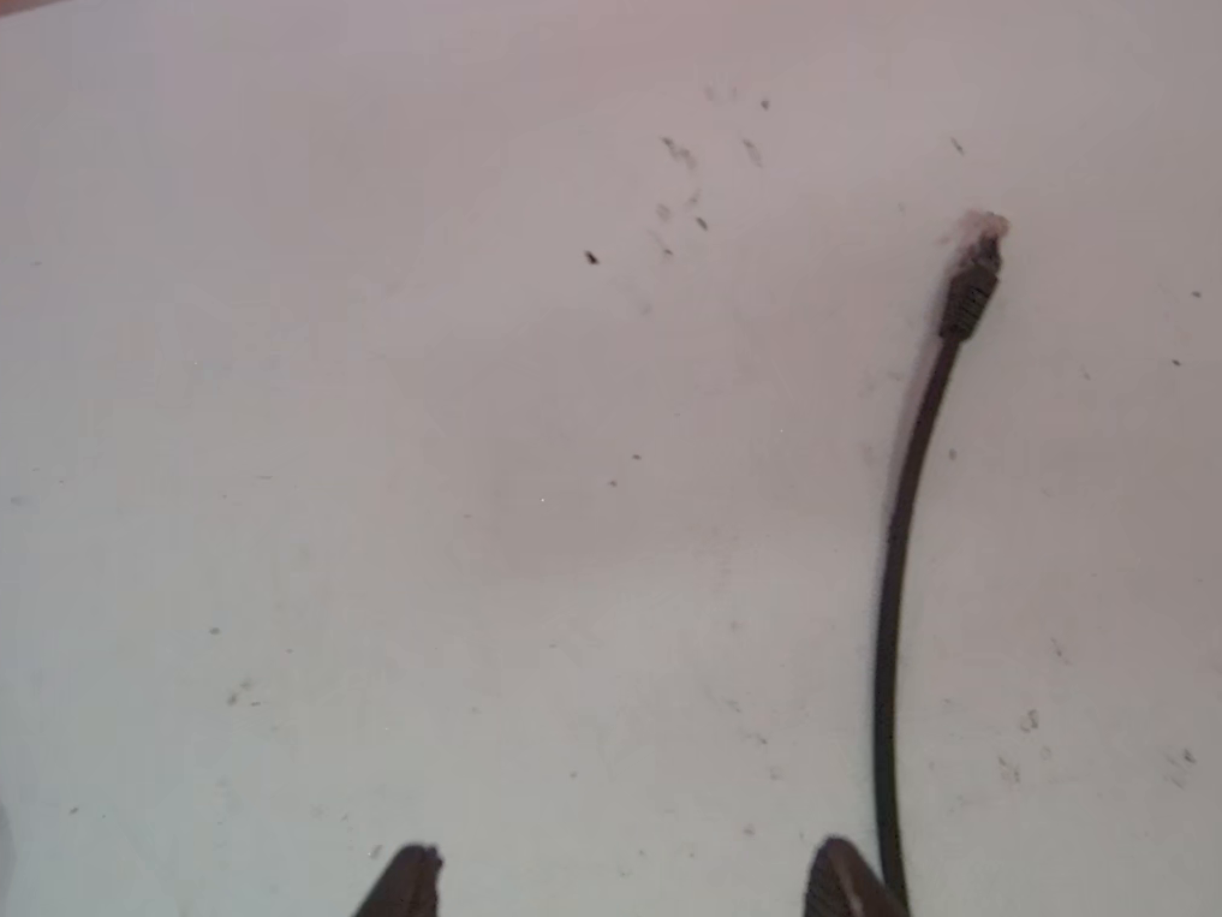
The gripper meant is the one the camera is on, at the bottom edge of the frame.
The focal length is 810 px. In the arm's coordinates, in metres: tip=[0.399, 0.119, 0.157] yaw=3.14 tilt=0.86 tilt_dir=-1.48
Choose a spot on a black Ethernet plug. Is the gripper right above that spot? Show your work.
Black Ethernet plug: at (975, 275)
Going straight down, the gripper lands at: (655, 824)
Gap right in the image ≈ 0.109 m
Gap up in the image ≈ 0.152 m
Image right, in the arm's axes = (cos(yaw), sin(yaw)) = (cos(3.14), sin(3.14)) = (-1.000, 0.002)
Image up, in the arm's axes = (-sin(yaw), cos(yaw)) = (-0.002, -1.000)
Move = gap right × image right + gap up × image up = 0.109 × (-1.000, 0.002) + 0.152 × (-0.002, -1.000) = (-0.109, -0.152) m
New position = tip + move = (0.399, 0.119) + (-0.109, -0.152) = (0.290, -0.033) m
Length of the move = √((-0.109)² + (-0.152)²) = 0.187 m
Lined up (within 0.02 m)? 0.187 ≥ 0.02, so no
